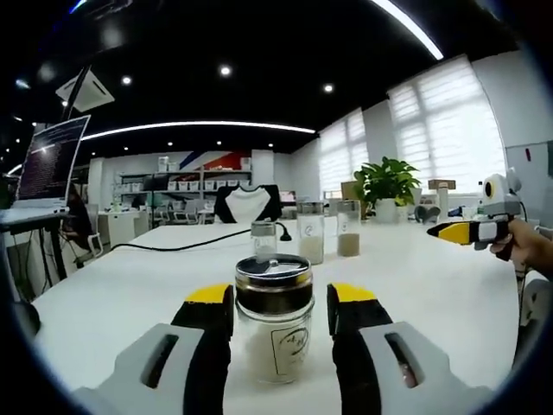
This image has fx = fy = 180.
From the viewpoint of this photo, the potted plant at column 386, row 183 is 83 cm away.
Checking the spot at column 362, row 156 against the spot at column 221, row 160, the farther from the camera turns out to be the spot at column 221, row 160.
In the comparison between the spot at column 356, row 106 and the spot at column 187, row 191, the closer to the camera is the spot at column 356, row 106.
